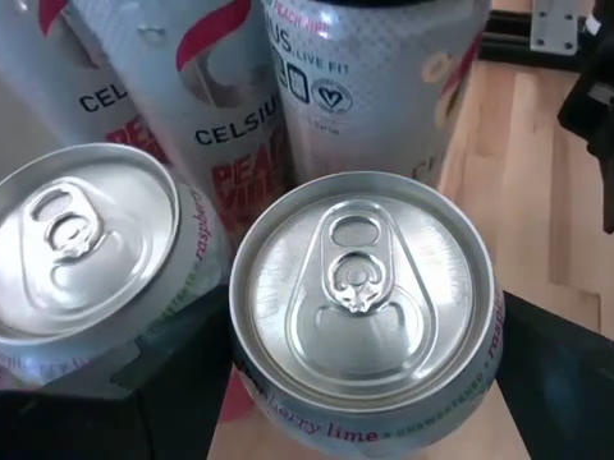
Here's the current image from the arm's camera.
If you measured straight from the spot at x=109, y=345 to the spot at x=56, y=237 with a ruler, what would you get?
about 27 millimeters

What distance separates the spot at x=250, y=63 from the camera?
about 117 millimeters

Measure the spot at x=507, y=242 to the spot at x=518, y=267, straight line.
about 26 millimeters

Camera distance of the spot at x=518, y=267?
about 353 millimeters

